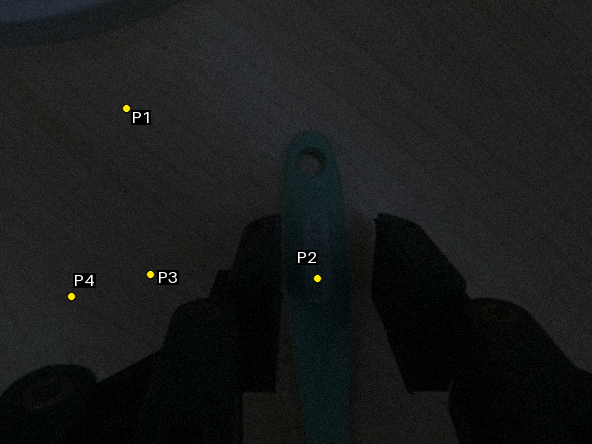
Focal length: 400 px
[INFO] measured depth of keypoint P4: 11.3 cm
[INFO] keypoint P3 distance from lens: 11.4 cm
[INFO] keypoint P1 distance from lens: 11.3 cm
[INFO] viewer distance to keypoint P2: 9.5 cm
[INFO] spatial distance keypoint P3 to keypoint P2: 5.0 cm
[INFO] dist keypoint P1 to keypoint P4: 5.6 cm
